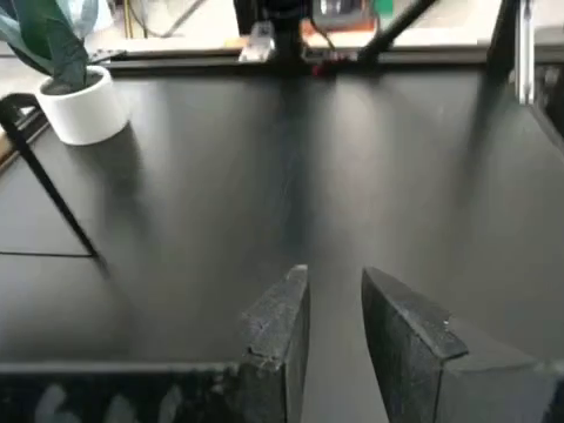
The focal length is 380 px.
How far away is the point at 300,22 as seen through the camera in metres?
0.643

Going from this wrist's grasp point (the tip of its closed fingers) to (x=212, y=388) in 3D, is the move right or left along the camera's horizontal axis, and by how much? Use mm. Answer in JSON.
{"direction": "left", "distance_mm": 22}

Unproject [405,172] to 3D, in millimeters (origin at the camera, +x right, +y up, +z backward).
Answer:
(154, 49, -465)

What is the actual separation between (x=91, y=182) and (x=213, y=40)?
487 millimetres

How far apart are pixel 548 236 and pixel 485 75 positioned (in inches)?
14.98

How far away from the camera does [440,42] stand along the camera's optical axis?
721 millimetres

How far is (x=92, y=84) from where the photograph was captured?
1.852 feet

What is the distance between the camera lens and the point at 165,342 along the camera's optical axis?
0.323m

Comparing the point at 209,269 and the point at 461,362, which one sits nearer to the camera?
the point at 461,362

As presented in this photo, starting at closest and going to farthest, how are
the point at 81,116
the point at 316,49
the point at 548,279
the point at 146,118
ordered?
1. the point at 548,279
2. the point at 81,116
3. the point at 146,118
4. the point at 316,49

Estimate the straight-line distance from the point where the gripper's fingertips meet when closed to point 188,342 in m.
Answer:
0.250

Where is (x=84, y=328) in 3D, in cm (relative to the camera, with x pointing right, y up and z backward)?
(-17.4, -10.3, -34.1)

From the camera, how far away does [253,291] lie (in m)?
0.353

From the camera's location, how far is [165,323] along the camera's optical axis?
0.337 metres

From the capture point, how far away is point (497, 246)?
368 mm

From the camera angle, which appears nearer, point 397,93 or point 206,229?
point 206,229

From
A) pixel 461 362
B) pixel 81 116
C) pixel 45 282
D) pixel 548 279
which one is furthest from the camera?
pixel 81 116

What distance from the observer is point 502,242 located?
0.371 m

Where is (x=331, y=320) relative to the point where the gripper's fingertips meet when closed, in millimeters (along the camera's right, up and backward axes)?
(27, -73, -216)

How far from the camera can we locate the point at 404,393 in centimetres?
6.9

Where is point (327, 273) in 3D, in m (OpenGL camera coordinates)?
(0.043, -0.059, -0.362)

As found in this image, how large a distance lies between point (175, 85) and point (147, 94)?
0.053 meters

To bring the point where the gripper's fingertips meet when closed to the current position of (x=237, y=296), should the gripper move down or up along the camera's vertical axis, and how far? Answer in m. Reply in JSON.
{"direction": "down", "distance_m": 0.058}

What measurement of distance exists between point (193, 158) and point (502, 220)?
0.385m

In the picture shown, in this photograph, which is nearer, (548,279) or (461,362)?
(461,362)

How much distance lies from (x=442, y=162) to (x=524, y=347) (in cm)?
25.0

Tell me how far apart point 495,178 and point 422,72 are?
0.981 feet
